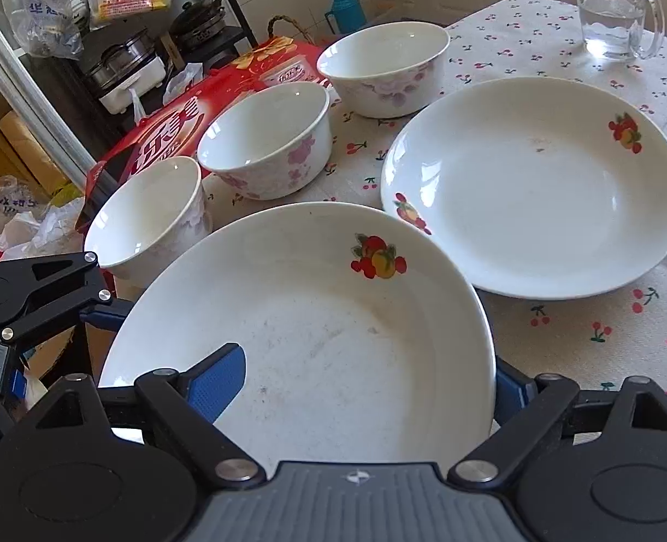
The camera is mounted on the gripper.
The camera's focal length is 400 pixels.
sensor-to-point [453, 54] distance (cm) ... 36
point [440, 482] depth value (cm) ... 5
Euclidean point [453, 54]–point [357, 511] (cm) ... 42
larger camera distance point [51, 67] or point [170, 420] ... point [51, 67]
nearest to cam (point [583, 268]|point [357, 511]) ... point [357, 511]
